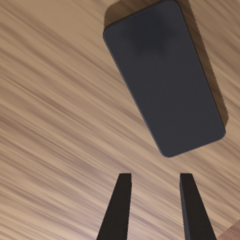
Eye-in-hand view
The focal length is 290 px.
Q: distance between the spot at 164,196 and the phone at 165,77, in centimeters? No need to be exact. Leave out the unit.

15

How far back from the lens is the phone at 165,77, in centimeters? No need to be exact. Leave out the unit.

26

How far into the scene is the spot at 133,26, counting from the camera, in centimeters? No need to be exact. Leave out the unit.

24

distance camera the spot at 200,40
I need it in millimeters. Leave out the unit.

249

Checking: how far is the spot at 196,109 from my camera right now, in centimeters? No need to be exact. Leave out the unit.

27

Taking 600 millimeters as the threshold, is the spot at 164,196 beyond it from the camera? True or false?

False.

